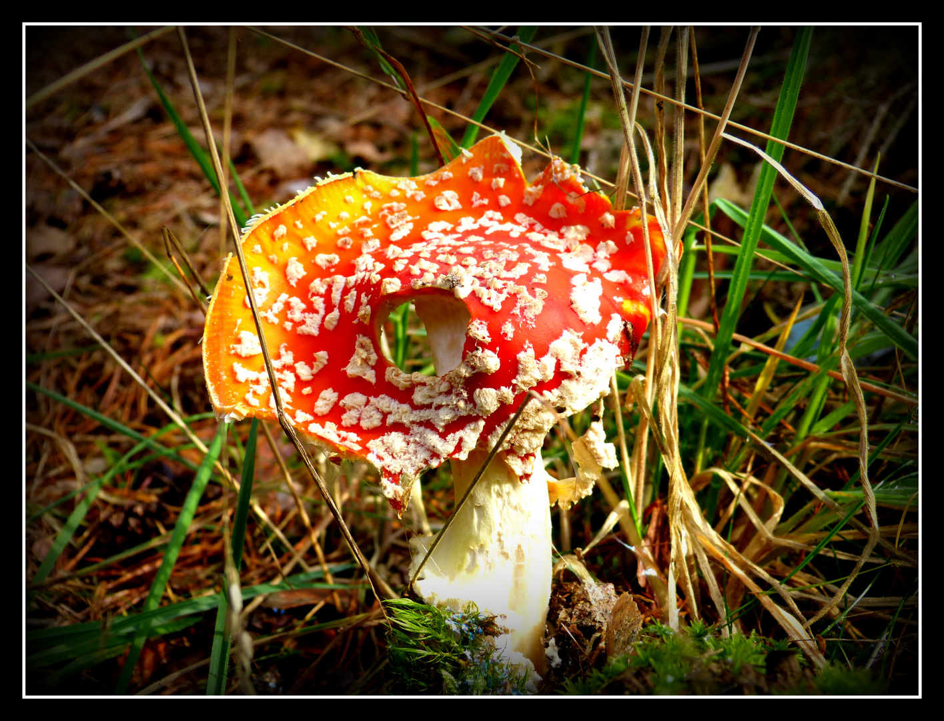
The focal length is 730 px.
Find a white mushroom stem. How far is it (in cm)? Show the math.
Position in the image: (495, 555)
Opposite edges: (484, 450), (532, 679)
Apparent size = sqrt((532 - 484)^2 + (679 - 450)^2) = 234 px
True size ≈ 6.1 cm
Depth = focal length * true size / apparent size = 730 * 6.1 / 234 = 19.0 cm
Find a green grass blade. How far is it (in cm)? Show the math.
Position in the image: (757, 209)
Opposite edges: (709, 399), (808, 27)
Apparent size = sqrt((808 - 709)^2 + (399 - 27)^2) = 385 px
True size ≈ 10.9 cm
Depth = focal length * true size / apparent size = 730 * 10.9 / 385 = 20.7 cm
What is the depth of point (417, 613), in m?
0.188
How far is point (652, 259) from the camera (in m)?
0.188
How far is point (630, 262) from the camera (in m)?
0.187
